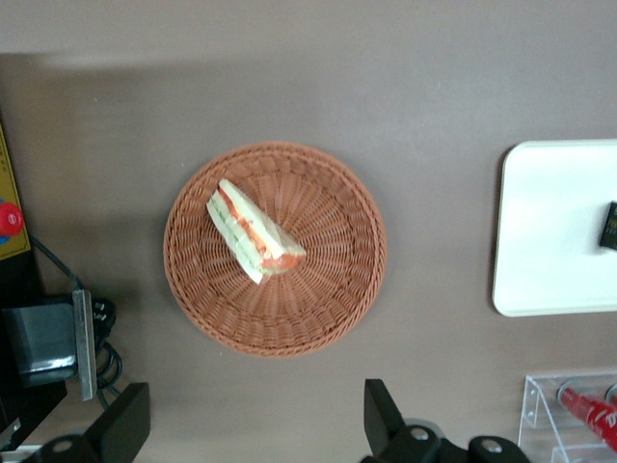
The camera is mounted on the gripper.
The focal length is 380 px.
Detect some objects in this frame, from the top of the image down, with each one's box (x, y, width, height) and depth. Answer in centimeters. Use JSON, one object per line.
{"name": "white tray", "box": [493, 140, 124, 176], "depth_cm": 55.7}
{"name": "brown wicker basket", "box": [164, 142, 223, 215], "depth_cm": 51.6}
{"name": "sandwich", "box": [206, 178, 101, 106], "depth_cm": 44.8}
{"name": "red emergency stop button", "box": [0, 203, 24, 33], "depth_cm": 43.3}
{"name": "clear acrylic box", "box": [518, 371, 99, 92], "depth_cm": 63.5}

